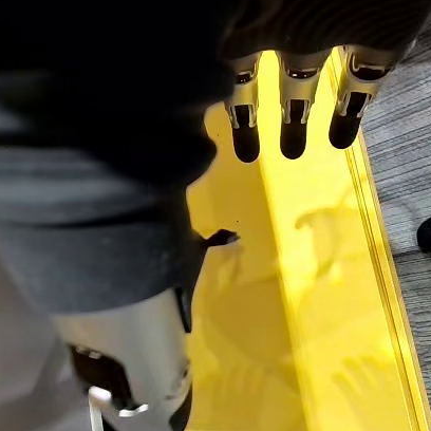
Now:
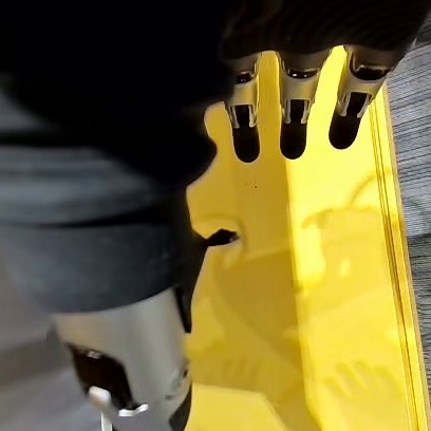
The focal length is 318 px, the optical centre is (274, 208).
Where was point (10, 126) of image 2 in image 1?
on the gripper
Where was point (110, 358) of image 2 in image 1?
on the gripper
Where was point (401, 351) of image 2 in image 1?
[401, 381]
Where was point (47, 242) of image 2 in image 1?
on the gripper
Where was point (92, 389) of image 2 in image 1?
on the gripper
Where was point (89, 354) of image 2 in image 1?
on the gripper
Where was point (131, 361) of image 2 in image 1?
on the gripper
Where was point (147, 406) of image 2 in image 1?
on the gripper
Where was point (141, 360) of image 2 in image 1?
on the gripper
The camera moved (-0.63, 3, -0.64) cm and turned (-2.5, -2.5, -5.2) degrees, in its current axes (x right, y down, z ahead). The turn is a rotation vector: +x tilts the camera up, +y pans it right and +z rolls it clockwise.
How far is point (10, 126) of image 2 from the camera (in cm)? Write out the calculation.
In image 1: it moves with the camera, so can't triangulate
Depth ≈ 4.2 cm
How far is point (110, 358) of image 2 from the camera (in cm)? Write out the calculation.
In image 1: it moves with the camera, so can't triangulate
Depth ≈ 6.1 cm
